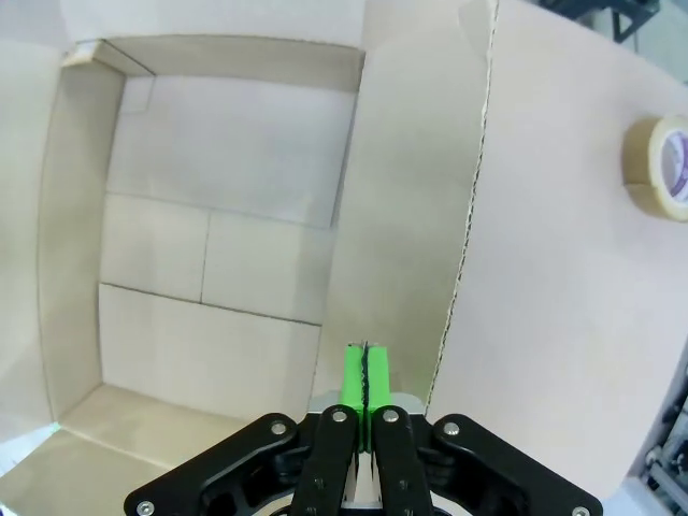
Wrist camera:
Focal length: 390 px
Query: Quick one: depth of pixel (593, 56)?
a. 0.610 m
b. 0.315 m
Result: b. 0.315 m
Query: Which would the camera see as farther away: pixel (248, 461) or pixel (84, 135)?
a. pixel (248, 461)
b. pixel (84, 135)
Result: b. pixel (84, 135)
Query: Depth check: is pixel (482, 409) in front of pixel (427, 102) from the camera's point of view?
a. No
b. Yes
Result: a. No
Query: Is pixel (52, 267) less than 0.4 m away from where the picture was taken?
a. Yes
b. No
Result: a. Yes
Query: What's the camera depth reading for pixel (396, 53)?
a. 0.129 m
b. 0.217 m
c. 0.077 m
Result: b. 0.217 m
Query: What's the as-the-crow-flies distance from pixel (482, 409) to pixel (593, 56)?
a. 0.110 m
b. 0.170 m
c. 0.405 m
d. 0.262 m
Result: c. 0.405 m
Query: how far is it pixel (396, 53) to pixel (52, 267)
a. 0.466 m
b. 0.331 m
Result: b. 0.331 m
